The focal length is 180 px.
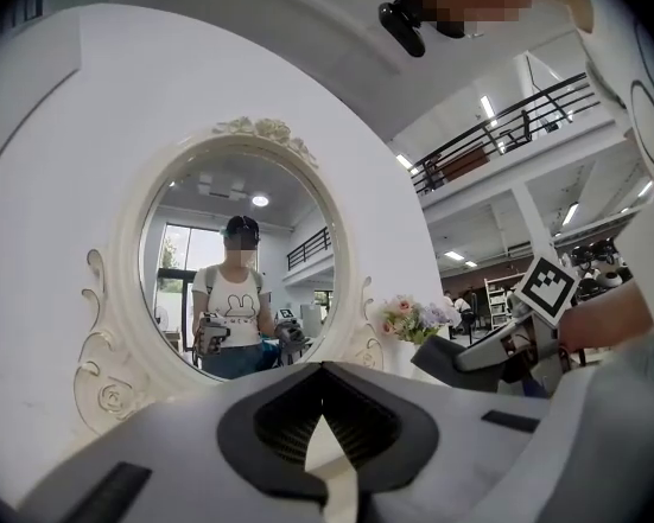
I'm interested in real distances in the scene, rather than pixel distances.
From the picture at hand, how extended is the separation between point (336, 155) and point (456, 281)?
271.76 inches

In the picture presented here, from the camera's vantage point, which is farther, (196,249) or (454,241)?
(454,241)

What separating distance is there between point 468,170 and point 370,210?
3203 mm

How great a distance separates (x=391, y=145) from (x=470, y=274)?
5061mm

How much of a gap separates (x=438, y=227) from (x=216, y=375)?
390.6 cm

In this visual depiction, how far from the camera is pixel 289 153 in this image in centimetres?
47.1

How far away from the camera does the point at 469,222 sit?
3098mm

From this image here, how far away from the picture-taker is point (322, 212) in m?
0.537

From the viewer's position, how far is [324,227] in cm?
52.8

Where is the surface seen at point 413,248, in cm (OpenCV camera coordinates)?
(41.5, -6.5, 81.5)

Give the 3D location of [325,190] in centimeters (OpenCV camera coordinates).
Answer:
(-0.3, -21.1, 51.2)

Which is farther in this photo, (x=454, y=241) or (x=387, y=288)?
(x=454, y=241)

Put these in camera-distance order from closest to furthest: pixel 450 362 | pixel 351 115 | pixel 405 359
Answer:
1. pixel 450 362
2. pixel 405 359
3. pixel 351 115

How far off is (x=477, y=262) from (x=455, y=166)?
4.426 m

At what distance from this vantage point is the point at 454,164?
268.4 cm

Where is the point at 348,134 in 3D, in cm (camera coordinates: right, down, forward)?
(11.0, -63.7, 79.6)

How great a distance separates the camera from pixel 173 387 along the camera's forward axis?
17.9cm

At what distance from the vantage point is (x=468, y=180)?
2.276 meters

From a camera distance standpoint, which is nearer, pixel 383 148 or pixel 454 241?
pixel 383 148

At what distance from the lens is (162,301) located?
0.232 metres

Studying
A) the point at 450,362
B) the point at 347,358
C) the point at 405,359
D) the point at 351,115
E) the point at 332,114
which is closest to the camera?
the point at 450,362

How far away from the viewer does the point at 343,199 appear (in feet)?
1.830

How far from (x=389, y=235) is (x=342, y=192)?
0.262m
